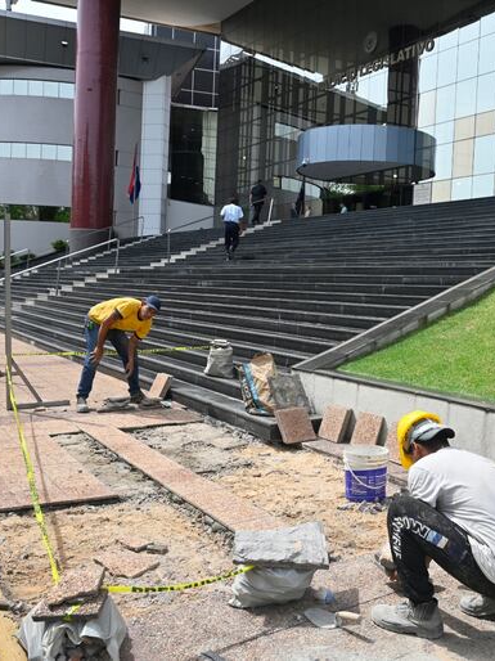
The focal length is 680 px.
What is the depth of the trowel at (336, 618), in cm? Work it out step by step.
Endpoints: (303, 615), (361, 621)
Physical size: about 29.9 cm
Size in pixels = sqrt((361 - 303)^2 + (621 - 615)^2) = 58 px
Distance from the camera = focal length * physical size / size in pixels = 680 * 29.9 / 58 = 350.6 cm
